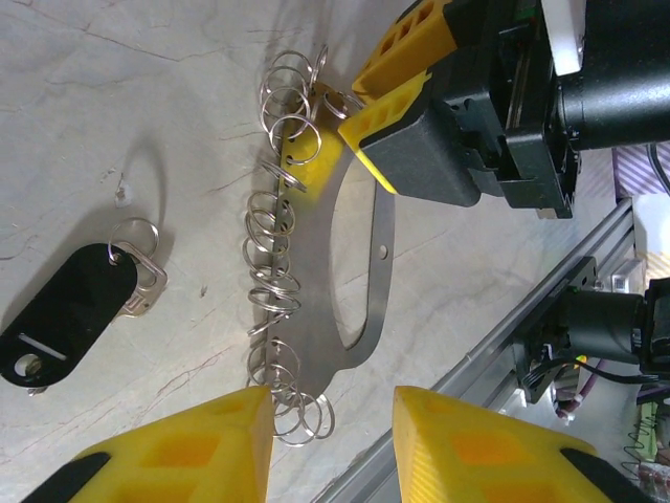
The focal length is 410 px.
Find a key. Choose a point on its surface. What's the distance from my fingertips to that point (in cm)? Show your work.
Where the fingertips would meet: at (332, 408), depth: about 9.3 cm
Key: at (59, 325), depth: about 12.5 cm
Ahead = object depth - fingertip depth = 12.5 - 9.3 = 3.2 cm
Right of the fingertips: about -8.4 cm
Down from the fingertips: about -1.3 cm
Total distance = sqrt(ahead^2 + right^2 + down^2) = sqrt(3.2^2 + (-8.4)^2 + (-1.3)^2) = 9.1 cm
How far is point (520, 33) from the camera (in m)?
0.127
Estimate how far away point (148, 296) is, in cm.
14.5
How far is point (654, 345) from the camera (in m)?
0.320
